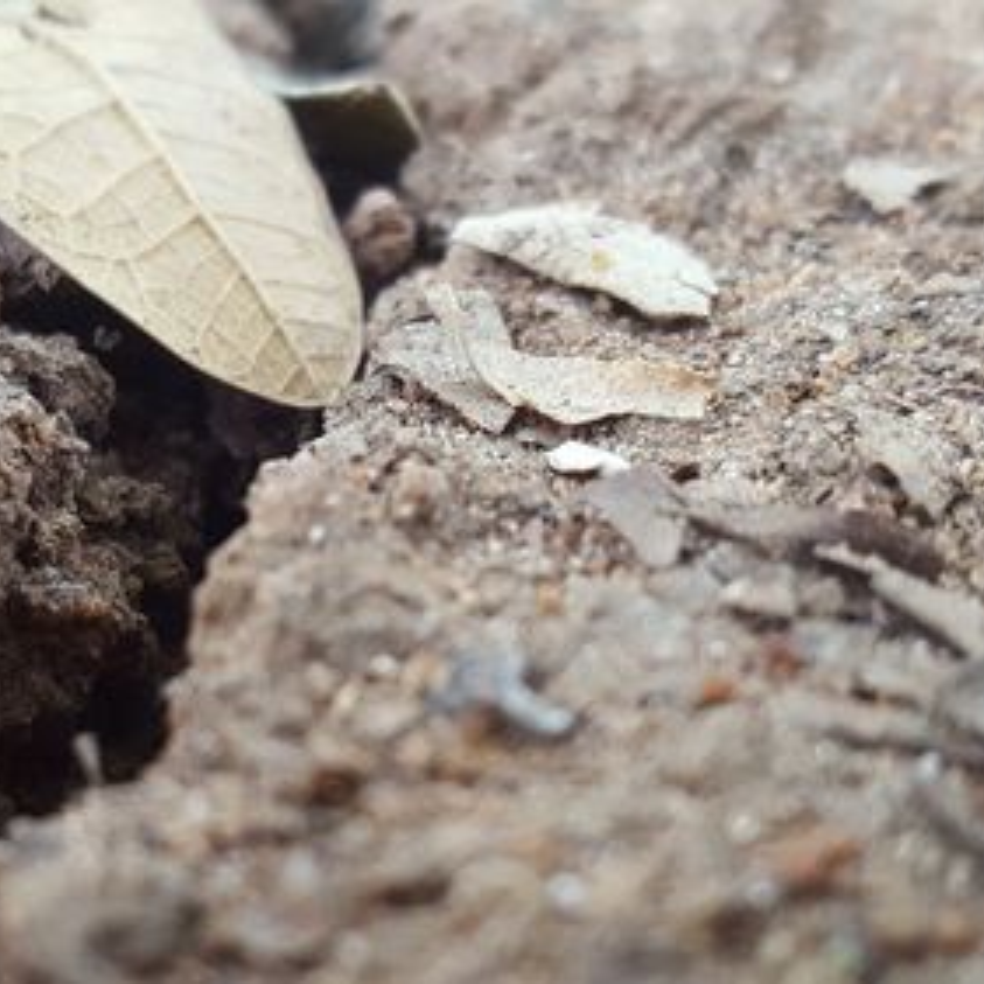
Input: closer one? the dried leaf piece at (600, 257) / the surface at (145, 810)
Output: surface at (145, 810)
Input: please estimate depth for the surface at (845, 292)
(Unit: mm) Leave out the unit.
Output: 152
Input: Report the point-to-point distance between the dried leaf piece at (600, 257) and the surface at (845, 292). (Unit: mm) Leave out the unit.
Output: 13
